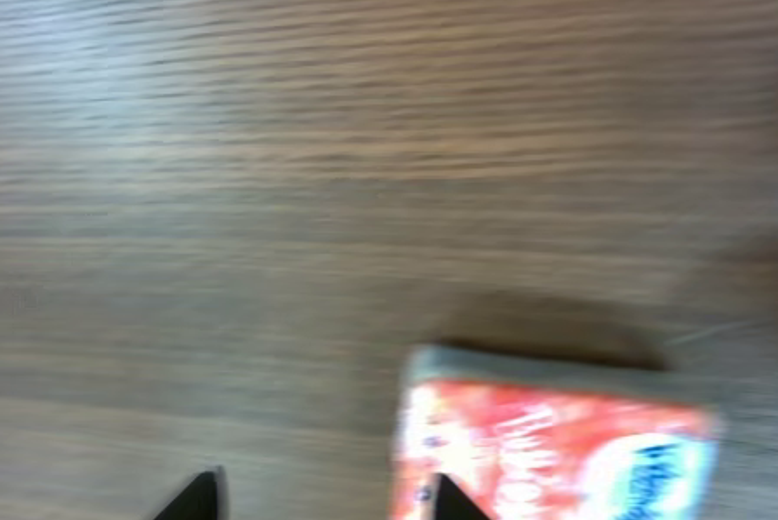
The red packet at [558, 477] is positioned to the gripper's right.
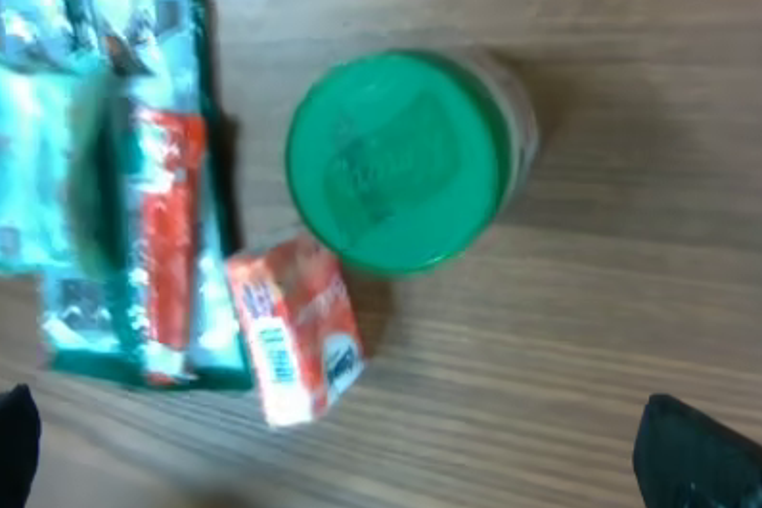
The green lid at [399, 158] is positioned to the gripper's right.
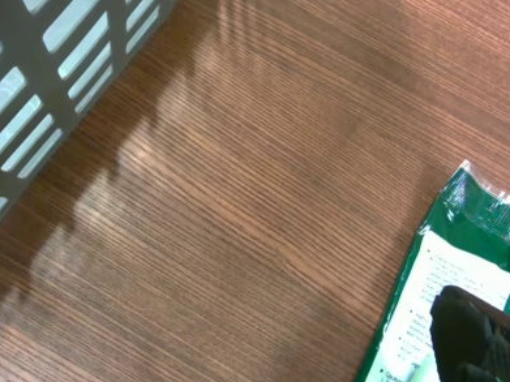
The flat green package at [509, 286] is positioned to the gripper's right.
